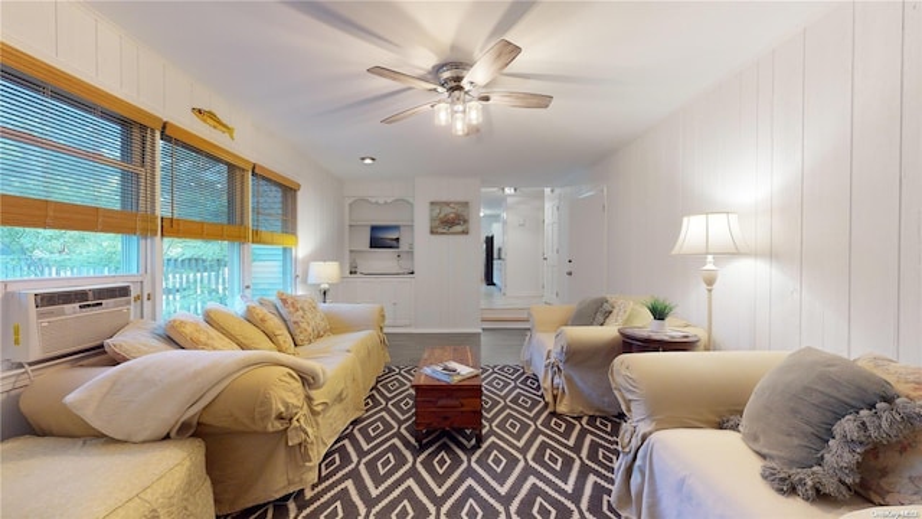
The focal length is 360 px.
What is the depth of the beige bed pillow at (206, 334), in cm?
189.9
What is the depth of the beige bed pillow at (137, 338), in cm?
173.9
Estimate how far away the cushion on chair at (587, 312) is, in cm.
317.0
